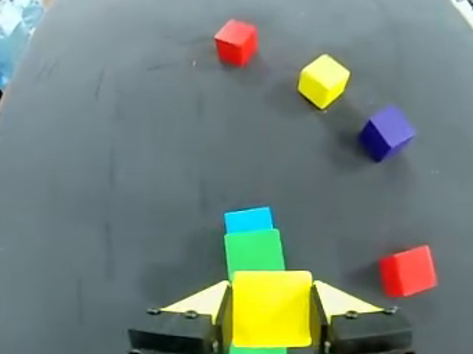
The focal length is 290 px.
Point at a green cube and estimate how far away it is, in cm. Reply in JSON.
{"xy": [252, 251], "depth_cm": 15.6}
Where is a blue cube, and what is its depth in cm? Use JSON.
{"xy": [255, 218], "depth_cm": 19.2}
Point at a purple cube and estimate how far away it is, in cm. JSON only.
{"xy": [388, 131], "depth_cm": 21.8}
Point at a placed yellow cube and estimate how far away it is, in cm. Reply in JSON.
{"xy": [271, 300], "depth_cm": 10.6}
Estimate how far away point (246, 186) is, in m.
0.232
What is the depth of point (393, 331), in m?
0.070
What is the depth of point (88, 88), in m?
0.269
